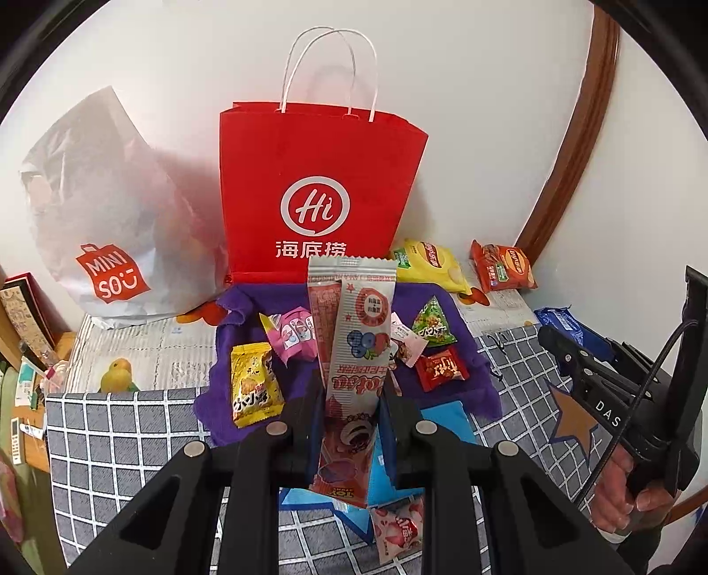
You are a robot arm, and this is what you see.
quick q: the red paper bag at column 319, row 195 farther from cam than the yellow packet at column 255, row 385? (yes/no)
yes

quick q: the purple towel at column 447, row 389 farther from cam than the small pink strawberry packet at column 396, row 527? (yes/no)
yes

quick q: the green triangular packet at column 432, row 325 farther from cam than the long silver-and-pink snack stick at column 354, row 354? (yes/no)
yes

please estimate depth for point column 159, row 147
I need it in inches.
10.7 inches

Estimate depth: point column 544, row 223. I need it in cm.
54.3 centimeters

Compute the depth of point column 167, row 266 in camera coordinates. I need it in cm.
27.1 centimeters

